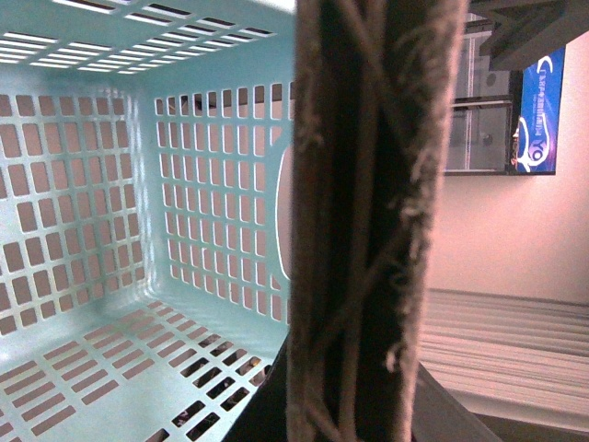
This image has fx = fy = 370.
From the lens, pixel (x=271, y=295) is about 31.3cm away.
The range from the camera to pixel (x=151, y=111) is 32.4cm.
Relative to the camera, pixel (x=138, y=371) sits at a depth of 28.2cm.
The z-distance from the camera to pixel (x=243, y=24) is 18.8cm.
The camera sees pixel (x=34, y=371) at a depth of 27.6cm.
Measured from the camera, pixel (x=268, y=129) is 27.0cm away.
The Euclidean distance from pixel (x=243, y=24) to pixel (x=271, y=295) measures 20.5cm.
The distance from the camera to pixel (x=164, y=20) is 18.0cm.
